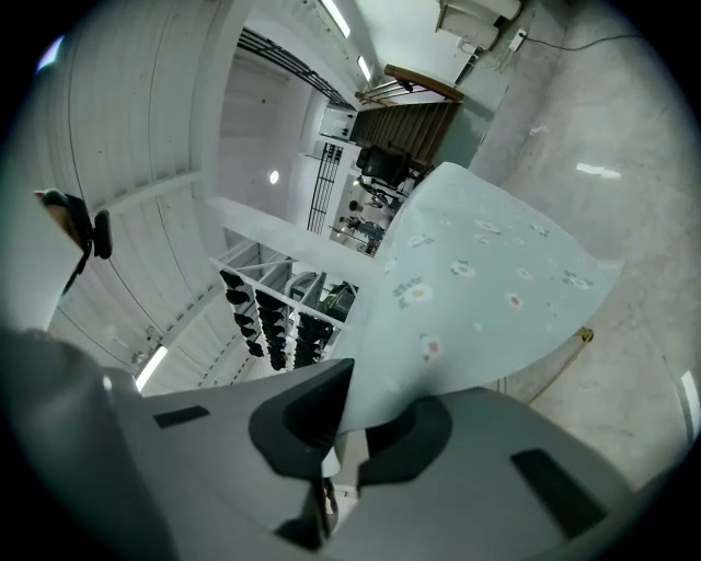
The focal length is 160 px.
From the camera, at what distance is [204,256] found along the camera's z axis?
2.026 metres

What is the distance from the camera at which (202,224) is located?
1.671 meters

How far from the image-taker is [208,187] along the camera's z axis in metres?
1.398

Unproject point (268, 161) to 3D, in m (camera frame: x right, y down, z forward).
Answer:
(-3.498, -4.882, 5.584)

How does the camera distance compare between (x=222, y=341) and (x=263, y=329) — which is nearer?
(x=263, y=329)

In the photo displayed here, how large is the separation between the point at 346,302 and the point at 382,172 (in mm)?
2100

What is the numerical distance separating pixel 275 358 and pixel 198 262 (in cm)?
185.9

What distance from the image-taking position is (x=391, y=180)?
2.286 meters

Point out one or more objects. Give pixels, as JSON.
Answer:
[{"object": "tablecloth", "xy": [481, 273]}]

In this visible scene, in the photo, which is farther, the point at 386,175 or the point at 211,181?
the point at 386,175

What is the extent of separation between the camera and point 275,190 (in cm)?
673.2

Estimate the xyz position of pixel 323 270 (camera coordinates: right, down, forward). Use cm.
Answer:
(-28.6, -9.3, 156.5)

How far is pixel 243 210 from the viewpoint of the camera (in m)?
1.529

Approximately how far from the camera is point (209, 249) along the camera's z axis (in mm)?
1940

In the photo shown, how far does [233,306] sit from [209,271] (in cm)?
130.2

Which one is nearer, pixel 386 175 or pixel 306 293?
pixel 306 293

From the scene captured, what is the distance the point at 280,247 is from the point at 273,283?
1.243ft

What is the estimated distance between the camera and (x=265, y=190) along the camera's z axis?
626.0cm
